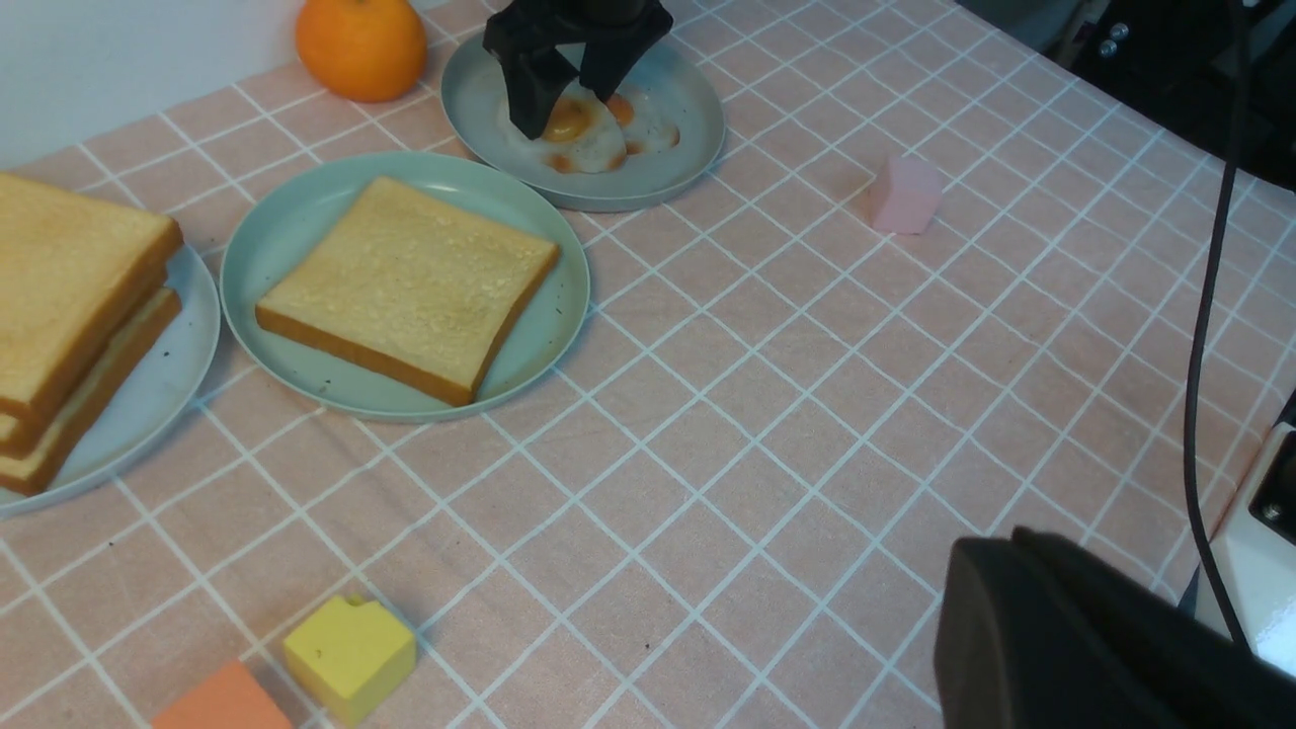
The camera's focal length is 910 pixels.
Question: If a point cloud filter discards everything nearer than a cutoff distance, which of the pink cube at (906,185) or the orange cube at (231,697) could survive while the other is cut?
(a) the pink cube (b) the orange cube
Answer: (a) the pink cube

Question: If you walked around to the far side and faced the camera, would the orange cube at (231,697) be on your left or right relative to the pink cube at (906,185)?
(a) right (b) left
Answer: (a) right

Question: Tap the orange cube at (231,697) on its right side, camera view. Does the orange cube at (231,697) end up farther or closer, relative to the pink cube at (906,185)?
(a) farther (b) closer
Answer: (a) farther

Question: Which half of the photo could be discarded by mistake without losing the pale plate at (150,401), left or right?
(a) left (b) right
Answer: (b) right

